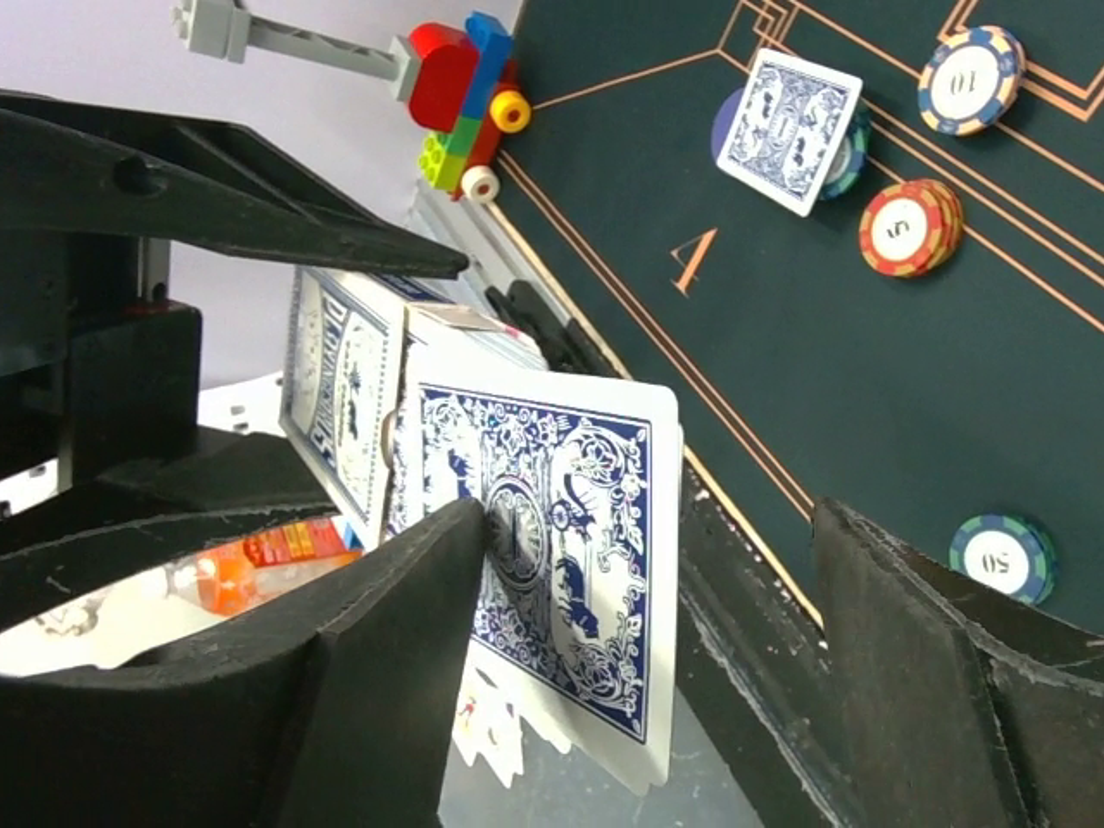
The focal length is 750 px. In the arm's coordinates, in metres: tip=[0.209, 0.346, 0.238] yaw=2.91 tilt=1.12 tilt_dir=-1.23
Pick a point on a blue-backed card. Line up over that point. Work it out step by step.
Blue-backed card: at (797, 102)
Where the gripper would land: (642, 556)
Gap right in the picture ≈ -0.103 m, ignoring height (the point only appears right of the landing spot because of the viewpoint)
Gap up in the picture ≈ 0.190 m
Picture right, in the arm's axes = (cos(yaw), sin(yaw)) = (cos(2.91), sin(2.91)) = (-0.973, 0.230)
Picture up, in the arm's axes = (-sin(yaw), cos(yaw)) = (-0.230, -0.973)
Move = gap right * picture right + gap up * picture up = -0.103 * (-0.973, 0.230) + 0.190 * (-0.230, -0.973) = (0.057, -0.209) m
Target = tip + move = (0.209, 0.346) + (0.057, -0.209) = (0.266, 0.137) m
Distance to move = sqrt(0.057^2 + (-0.209)^2) = 0.217 m
Lined up before moving (within 0.02 m)? 0.217 >= 0.02, so no
